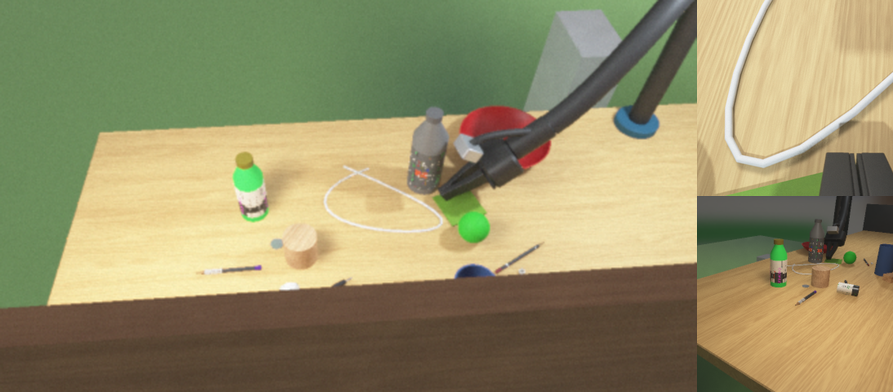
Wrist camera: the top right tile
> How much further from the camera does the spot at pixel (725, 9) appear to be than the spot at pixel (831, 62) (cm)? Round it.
About 4 centimetres.
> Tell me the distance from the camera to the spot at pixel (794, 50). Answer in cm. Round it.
About 16 centimetres.
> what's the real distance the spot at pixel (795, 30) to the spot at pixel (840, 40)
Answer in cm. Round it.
About 3 centimetres.
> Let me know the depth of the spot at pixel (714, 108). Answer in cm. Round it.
About 15 centimetres.
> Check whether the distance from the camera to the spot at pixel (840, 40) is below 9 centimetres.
No.
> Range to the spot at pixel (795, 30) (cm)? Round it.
About 17 centimetres.
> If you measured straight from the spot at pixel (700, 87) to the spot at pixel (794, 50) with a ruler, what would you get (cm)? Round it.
About 6 centimetres.
